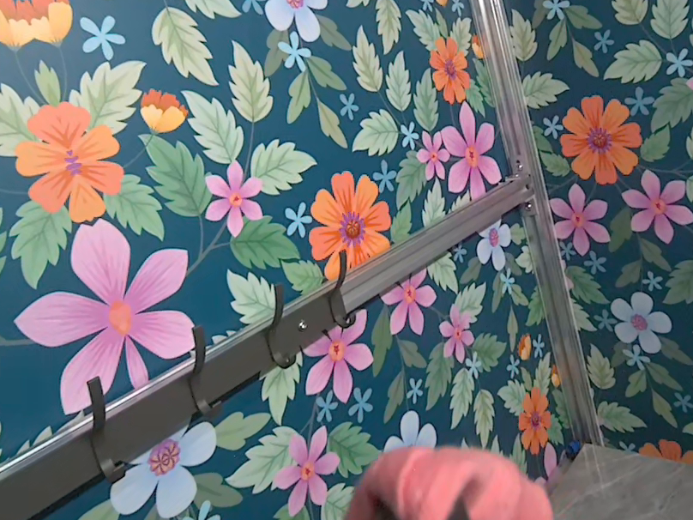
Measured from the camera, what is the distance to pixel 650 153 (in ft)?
2.359

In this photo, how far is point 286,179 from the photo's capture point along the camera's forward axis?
1.924 feet

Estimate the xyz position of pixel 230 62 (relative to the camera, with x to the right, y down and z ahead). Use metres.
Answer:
(-0.106, -0.175, 0.541)

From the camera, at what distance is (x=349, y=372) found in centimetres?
64.8

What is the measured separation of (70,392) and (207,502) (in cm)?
15.3

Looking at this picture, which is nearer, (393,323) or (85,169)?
(85,169)

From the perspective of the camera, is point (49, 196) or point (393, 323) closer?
point (49, 196)

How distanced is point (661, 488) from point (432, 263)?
16.43 inches

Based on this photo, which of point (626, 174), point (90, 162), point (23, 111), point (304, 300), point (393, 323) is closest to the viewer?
point (23, 111)

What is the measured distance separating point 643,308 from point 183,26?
702 mm

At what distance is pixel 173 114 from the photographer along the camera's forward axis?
0.509 meters

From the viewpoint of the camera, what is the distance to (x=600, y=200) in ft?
2.611

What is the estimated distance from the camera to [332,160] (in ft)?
2.050

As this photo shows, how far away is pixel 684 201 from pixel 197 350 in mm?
626

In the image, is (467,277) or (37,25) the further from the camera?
(467,277)

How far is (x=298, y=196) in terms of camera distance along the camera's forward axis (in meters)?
0.597

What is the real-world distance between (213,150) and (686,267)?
63.1 centimetres

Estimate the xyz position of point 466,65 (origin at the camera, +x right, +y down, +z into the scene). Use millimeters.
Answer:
(172, -262, 784)

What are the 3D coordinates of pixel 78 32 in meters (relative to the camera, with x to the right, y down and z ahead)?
(-0.203, -0.167, 0.459)

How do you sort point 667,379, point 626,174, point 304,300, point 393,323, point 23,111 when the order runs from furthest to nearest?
point 667,379 → point 626,174 → point 393,323 → point 304,300 → point 23,111

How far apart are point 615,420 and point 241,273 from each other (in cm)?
68.1

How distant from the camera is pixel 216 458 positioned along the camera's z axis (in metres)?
0.550

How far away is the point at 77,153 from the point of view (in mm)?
463
